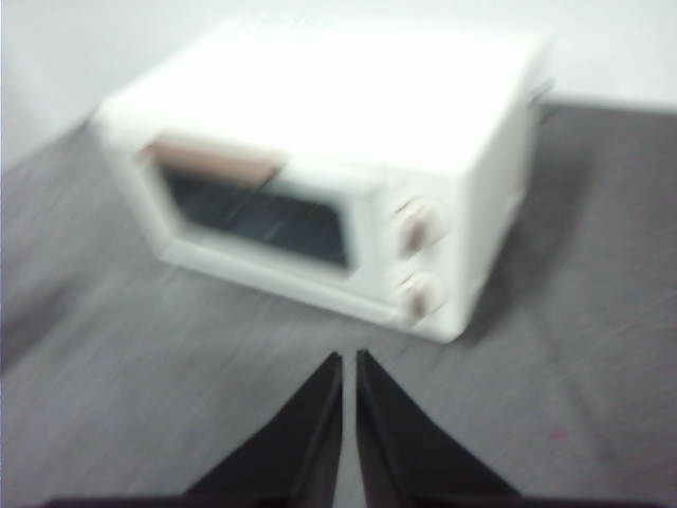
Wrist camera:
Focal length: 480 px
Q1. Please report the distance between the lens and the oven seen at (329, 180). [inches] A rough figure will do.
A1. 14 in.

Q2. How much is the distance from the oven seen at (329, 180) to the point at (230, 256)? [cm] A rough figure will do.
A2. 21 cm.

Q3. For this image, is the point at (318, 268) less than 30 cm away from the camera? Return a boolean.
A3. False

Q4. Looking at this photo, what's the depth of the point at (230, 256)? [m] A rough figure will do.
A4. 0.53 m.

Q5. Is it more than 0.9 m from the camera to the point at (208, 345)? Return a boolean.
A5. False

